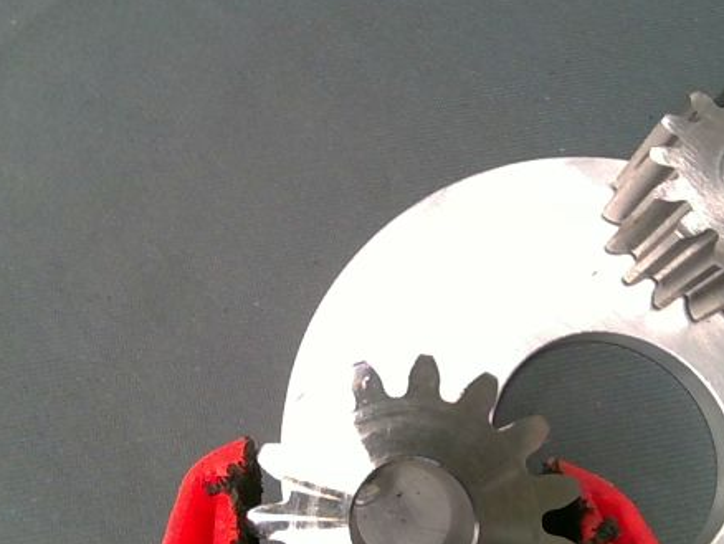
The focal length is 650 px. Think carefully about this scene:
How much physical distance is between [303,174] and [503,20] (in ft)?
0.224

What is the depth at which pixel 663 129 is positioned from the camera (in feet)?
0.401

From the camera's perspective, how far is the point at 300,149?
0.159 meters

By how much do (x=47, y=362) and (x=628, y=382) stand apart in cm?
12.9

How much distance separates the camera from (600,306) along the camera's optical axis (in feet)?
0.454

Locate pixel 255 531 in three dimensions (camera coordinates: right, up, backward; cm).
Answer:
(-1.3, -3.2, -7.8)

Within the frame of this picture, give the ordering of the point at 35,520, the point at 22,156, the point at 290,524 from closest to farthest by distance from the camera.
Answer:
1. the point at 290,524
2. the point at 35,520
3. the point at 22,156

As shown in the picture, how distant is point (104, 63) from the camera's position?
16.8 centimetres

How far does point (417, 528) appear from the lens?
7.5 centimetres

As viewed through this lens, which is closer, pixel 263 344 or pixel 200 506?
pixel 200 506

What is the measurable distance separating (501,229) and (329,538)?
88mm

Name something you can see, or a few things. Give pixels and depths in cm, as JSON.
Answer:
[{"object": "small silvery toothed steel gear", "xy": [420, 531], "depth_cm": 7.5}]

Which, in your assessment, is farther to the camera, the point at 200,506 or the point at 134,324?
the point at 134,324

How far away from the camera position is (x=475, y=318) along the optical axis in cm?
13.7

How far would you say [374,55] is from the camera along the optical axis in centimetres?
16.9

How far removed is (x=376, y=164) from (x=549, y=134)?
4.3 cm

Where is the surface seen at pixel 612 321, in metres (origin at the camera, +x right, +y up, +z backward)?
(0.053, -0.011, -0.137)

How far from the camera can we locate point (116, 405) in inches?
5.39
